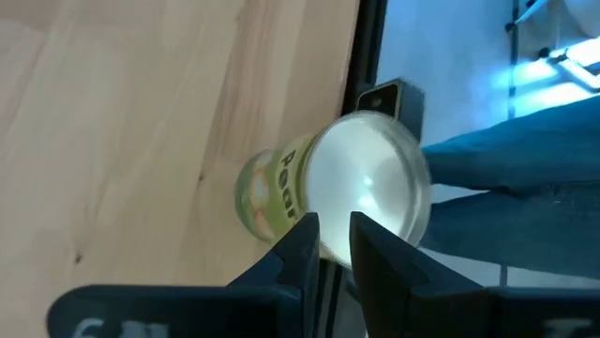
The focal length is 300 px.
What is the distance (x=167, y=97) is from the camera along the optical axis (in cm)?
18.8

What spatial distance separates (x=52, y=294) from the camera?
0.505 feet

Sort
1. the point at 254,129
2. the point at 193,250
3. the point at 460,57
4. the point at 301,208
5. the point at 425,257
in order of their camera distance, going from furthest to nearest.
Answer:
the point at 460,57, the point at 254,129, the point at 193,250, the point at 301,208, the point at 425,257

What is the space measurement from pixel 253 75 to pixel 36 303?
17.9cm

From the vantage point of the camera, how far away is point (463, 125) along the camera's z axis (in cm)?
166.2

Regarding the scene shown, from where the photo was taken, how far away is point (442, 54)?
5.349 feet

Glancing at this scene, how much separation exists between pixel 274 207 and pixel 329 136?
0.047 m

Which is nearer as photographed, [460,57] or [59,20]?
[59,20]

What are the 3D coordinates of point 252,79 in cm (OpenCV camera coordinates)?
(-3.5, -6.5, 21.5)

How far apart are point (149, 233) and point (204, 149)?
60mm

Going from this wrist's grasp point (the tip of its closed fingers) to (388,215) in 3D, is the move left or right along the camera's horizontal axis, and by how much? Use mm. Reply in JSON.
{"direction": "right", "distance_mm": 28}

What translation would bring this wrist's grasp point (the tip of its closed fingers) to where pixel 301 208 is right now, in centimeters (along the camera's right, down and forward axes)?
(-1.1, -0.4, 1.5)

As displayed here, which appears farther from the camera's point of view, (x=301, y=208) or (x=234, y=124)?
(x=234, y=124)

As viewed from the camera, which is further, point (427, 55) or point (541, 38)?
point (541, 38)

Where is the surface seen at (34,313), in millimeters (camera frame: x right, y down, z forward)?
(-134, 70, 150)

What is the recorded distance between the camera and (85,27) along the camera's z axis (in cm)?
17.0

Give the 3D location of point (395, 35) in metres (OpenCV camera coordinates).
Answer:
(0.450, -0.664, 1.469)

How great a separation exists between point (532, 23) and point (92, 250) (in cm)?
285.8

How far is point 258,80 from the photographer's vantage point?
0.712 feet

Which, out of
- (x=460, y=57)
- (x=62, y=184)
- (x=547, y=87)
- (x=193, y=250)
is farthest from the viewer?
(x=547, y=87)

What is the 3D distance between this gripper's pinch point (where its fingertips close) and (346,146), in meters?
0.035

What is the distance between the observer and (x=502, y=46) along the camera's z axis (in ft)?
6.371

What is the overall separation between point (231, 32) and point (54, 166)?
0.135m

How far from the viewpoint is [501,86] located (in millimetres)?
1885

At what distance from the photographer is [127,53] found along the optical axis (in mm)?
179

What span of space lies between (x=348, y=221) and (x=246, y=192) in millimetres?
80

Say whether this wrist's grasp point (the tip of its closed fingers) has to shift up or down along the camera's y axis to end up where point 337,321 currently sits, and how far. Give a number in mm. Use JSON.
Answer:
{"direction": "down", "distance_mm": 91}
